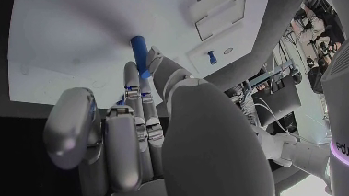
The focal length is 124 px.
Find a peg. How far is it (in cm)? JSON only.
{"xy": [140, 52], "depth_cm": 12.4}
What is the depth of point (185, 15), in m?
0.14
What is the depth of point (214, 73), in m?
0.37
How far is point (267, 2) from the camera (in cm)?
15.4
